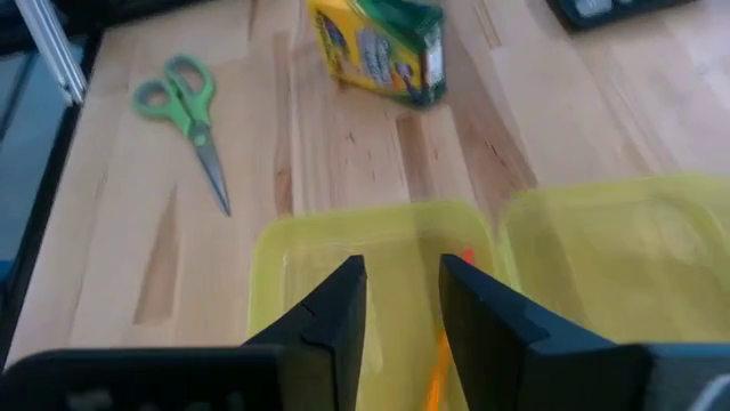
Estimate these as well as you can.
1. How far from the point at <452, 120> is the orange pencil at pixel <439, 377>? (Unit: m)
0.182 metres.
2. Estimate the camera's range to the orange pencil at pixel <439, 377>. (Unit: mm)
210 millimetres.
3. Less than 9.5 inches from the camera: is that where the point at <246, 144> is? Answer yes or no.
No.
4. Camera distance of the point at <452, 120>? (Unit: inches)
11.3 inches.
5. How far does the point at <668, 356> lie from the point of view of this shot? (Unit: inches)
1.4 inches.
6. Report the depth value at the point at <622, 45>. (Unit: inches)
11.2 inches.
